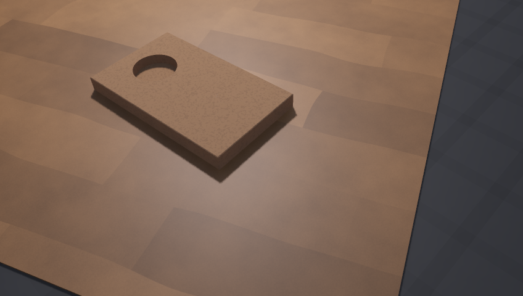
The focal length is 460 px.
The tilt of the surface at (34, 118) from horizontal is 0°.
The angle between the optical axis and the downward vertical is 44°.
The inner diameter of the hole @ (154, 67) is 36 mm.
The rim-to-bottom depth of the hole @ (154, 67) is 9 mm.
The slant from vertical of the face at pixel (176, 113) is 90°.
